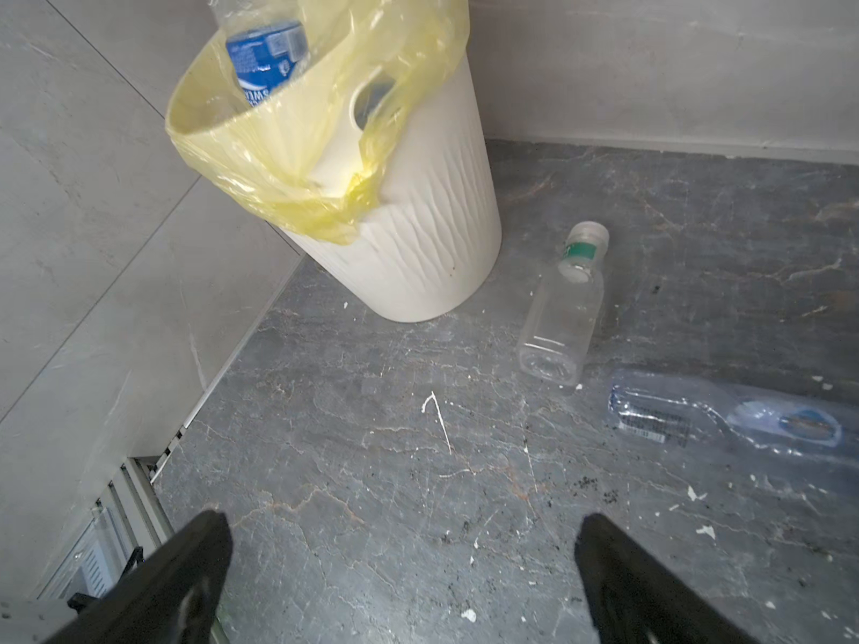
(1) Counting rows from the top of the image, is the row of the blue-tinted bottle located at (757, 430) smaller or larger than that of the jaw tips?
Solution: Smaller
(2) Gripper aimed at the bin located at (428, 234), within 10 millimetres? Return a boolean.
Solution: False
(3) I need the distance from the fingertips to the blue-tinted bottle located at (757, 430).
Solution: 339 millimetres
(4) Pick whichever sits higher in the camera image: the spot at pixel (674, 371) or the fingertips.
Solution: The spot at pixel (674, 371)
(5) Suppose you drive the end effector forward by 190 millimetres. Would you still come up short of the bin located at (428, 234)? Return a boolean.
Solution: True
